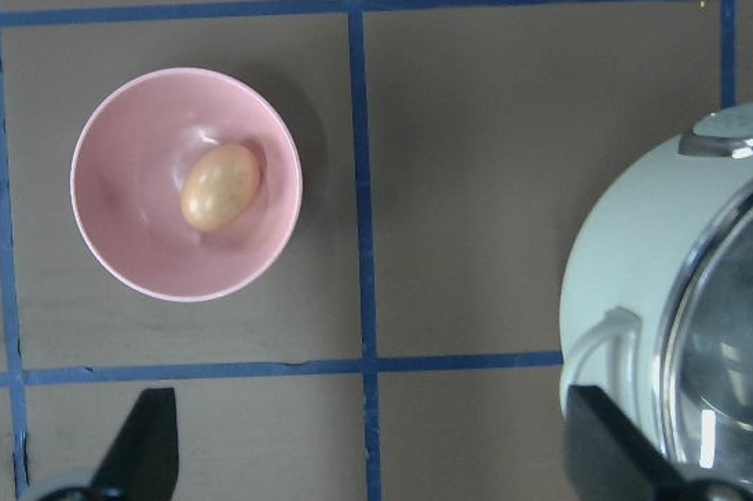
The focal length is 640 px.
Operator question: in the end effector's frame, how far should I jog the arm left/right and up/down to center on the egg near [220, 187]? The gripper should go 72 mm left and 24 mm up.
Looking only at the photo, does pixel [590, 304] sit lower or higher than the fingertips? In the photo, pixel [590, 304] appears higher than the fingertips.
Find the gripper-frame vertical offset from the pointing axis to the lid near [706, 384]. The gripper's vertical error to the lid near [706, 384], expressed in its own frame, is 87 mm down.
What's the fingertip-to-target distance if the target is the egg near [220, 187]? The egg near [220, 187] is 245 mm away.
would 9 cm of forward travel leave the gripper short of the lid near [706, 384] yes
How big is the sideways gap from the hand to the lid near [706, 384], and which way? Around 213 mm right.
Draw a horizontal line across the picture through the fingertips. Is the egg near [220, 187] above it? Yes.
